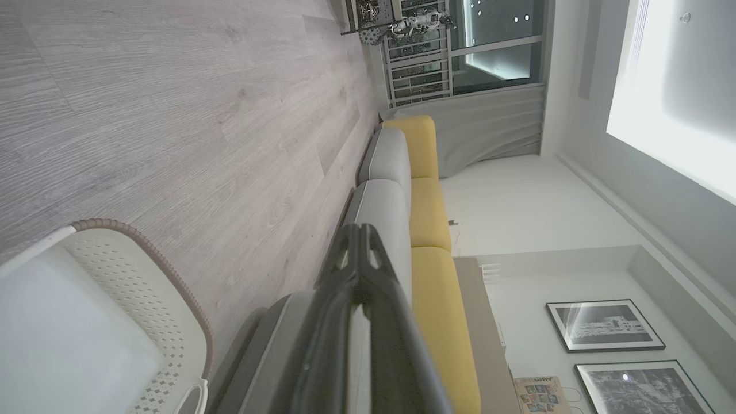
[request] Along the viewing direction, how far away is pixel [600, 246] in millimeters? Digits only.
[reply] 2351
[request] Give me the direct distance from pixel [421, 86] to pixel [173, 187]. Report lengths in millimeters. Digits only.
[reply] 3903
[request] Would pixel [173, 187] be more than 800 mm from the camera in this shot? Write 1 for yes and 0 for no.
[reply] 0
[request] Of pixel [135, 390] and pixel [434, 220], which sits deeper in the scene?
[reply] pixel [434, 220]
